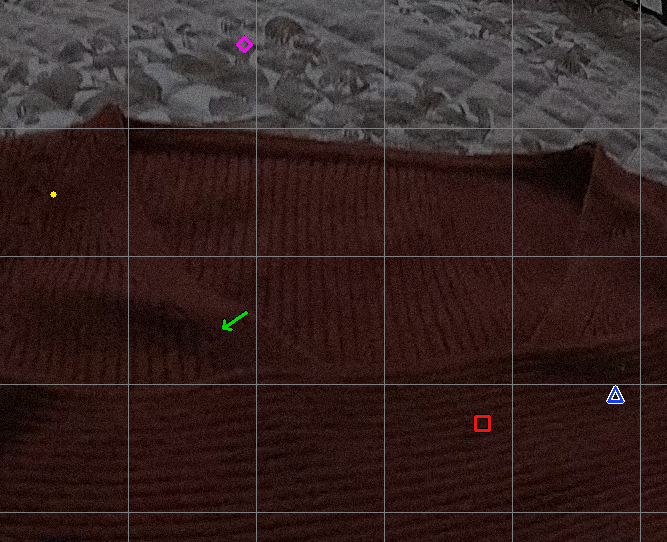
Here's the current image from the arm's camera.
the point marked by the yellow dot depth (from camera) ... 0.17 m
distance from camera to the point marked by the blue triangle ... 0.15 m
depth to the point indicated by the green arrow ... 0.15 m
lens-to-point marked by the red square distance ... 0.14 m
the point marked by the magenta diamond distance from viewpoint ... 0.29 m
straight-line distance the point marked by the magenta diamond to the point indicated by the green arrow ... 0.20 m
